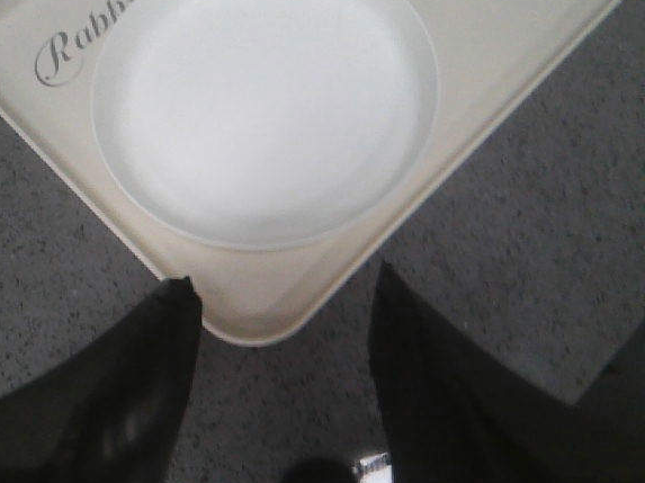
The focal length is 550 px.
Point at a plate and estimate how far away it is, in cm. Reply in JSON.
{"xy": [266, 85], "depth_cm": 31.1}
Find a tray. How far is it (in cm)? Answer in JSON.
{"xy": [505, 11], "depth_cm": 32.1}
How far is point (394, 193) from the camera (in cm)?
27.5
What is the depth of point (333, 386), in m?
0.261
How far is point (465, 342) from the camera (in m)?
0.090
